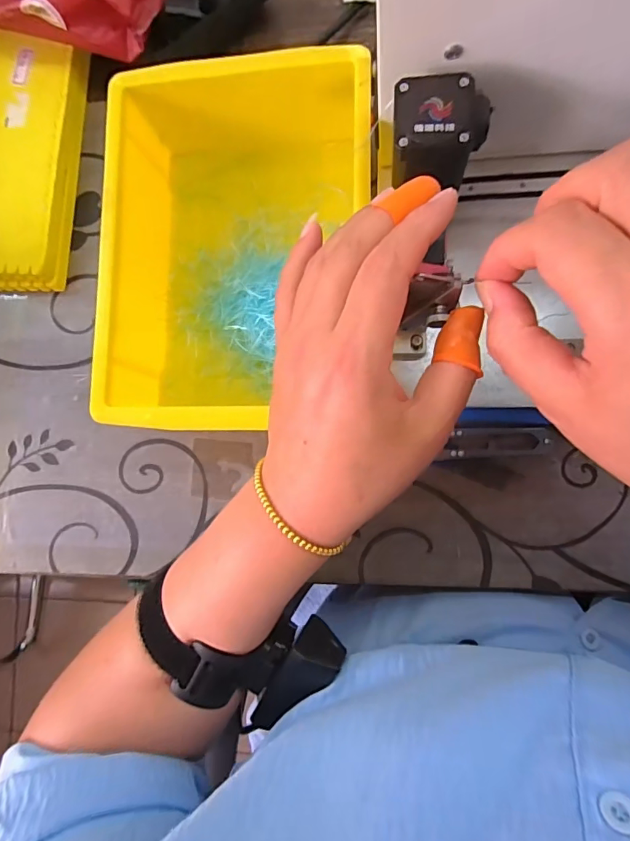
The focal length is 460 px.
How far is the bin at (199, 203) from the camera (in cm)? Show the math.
Endpoints: (230, 57), (230, 430)
Real size ≈ 26.5 cm
Size in pixels = 430 - 57 = 373 px
Distance = focal length × real size / size in pixels = 460 × 26.5 / 373 = 32.7 cm
